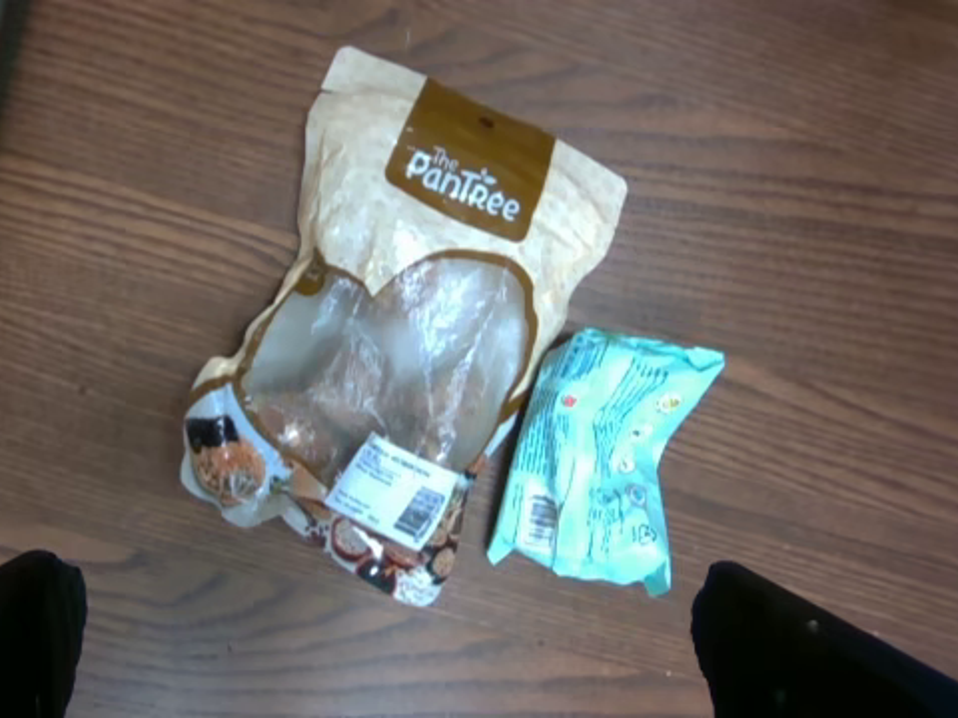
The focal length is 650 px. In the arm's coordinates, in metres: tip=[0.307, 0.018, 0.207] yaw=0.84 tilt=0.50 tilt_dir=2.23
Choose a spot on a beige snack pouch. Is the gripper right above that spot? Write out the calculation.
Beige snack pouch: pixel (348, 419)
Where the gripper would land: (340, 454)
Offset right in the picture ≈ 0.003 m
Offset up in the picture ≈ 0.016 m
Picture right, in the arm's axes = (cos(yaw), sin(yaw)) = (cos(0.84), sin(0.84)) = (0.667, 0.745)
Picture up, in the arm's axes = (-sin(yaw), cos(yaw)) = (-0.745, 0.667)
Move = offset right × picture right + offset up × picture up = 0.003 × (0.667, 0.745) + 0.016 × (-0.745, 0.667) = (-0.010, 0.013) m
Target = tip + move = (0.307, 0.018) + (-0.010, 0.013) = (0.297, 0.031) m
Distance to move = √((-0.010)² + 0.013²) = 0.016 m
Lined up (within 0.02 m)? 0.016 < 0.02, so yes
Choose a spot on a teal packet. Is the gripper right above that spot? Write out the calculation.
Teal packet: pixel (623, 385)
Where the gripper would land: (340, 454)
Offset right in the picture ≈ 0.124 m
Offset up in the picture ≈ 0.031 m
Picture right, in the arm's axes = (cos(yaw), sin(yaw)) = (cos(0.84), sin(0.84)) = (0.667, 0.745)
Picture up, in the arm's axes = (-sin(yaw), cos(yaw)) = (-0.745, 0.667)
Move = offset right × picture right + offset up × picture up = 0.124 × (0.667, 0.745) + 0.031 × (-0.745, 0.667) = (0.060, 0.113) m
Target = tip + move = (0.307, 0.018) + (0.060, 0.113) = (0.367, 0.131) m
Distance to move = √(0.060² + 0.113²) = 0.128 m
Lined up (within 0.02 m)? 0.128 ≥ 0.02, so no
